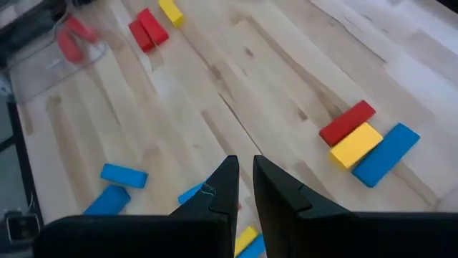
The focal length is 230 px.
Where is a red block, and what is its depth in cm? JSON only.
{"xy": [360, 113], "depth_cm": 31.7}
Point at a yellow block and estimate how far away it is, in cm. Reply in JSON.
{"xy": [363, 139], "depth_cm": 29.0}
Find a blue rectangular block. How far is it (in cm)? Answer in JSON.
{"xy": [127, 176], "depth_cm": 36.2}
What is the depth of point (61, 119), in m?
0.448
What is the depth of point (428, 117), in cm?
30.9
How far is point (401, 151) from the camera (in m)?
0.289
